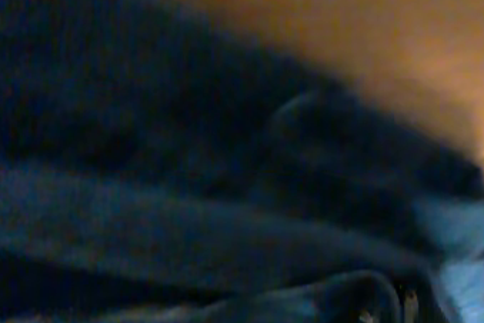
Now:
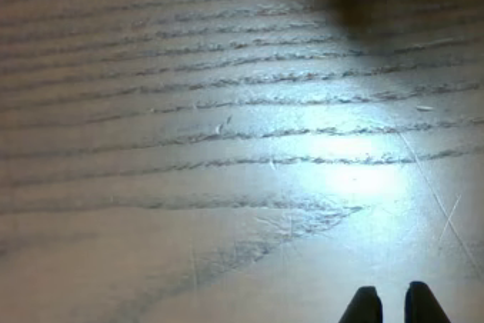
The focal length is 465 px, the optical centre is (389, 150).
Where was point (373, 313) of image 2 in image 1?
on the gripper
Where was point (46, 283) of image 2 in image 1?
out of view
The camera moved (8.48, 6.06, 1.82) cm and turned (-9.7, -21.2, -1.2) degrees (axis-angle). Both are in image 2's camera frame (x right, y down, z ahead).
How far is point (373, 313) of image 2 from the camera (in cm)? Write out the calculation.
Match in image 1: it moves with the camera, so can't triangulate
Depth by eye ~ 7.8 cm
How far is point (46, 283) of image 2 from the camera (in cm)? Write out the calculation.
Match in image 1: out of view, so can't triangulate
Depth by eye ~ 15.1 cm
